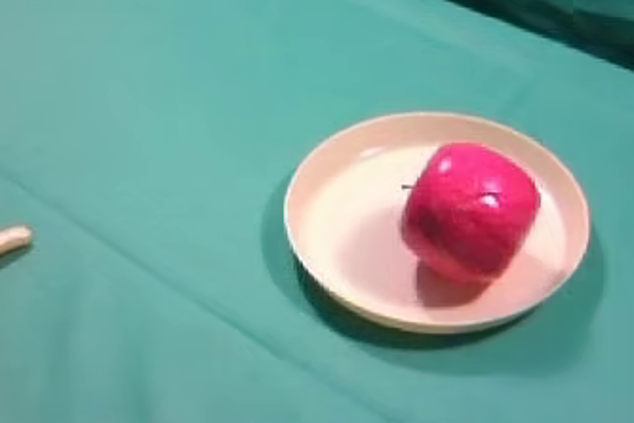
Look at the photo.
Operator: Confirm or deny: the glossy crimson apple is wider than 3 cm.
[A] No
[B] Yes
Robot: B
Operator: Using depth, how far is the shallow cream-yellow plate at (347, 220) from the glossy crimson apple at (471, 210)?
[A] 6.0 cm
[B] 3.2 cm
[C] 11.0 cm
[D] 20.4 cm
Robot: C
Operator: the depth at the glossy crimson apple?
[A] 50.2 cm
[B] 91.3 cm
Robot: A
